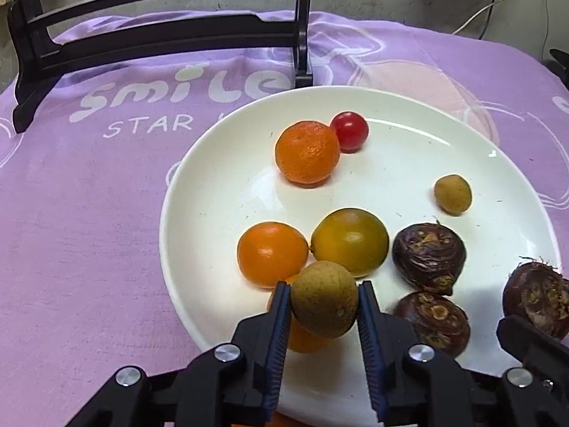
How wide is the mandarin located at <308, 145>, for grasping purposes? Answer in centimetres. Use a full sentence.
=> The width across the mandarin located at <308, 145> works out to 4.4 centimetres.
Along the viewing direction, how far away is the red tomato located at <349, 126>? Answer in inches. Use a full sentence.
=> From where the picture was taken, the red tomato located at <349, 126> is about 9.4 inches away.
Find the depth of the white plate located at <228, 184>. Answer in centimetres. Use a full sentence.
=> The camera is separated from the white plate located at <228, 184> by 21.4 centimetres.
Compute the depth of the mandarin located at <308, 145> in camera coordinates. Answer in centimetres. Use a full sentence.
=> From the lens, the mandarin located at <308, 145> is about 20.8 centimetres away.
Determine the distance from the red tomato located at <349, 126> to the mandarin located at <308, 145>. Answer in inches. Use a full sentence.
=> The real-world distance between the red tomato located at <349, 126> and the mandarin located at <308, 145> is approximately 1.9 inches.
